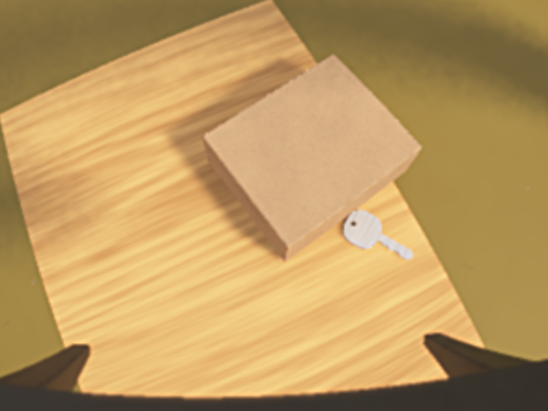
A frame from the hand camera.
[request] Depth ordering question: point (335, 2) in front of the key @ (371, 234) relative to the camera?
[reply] No
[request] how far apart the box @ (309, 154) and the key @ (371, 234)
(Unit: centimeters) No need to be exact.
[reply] 8 centimeters
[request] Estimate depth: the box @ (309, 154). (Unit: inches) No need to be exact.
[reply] 12 inches
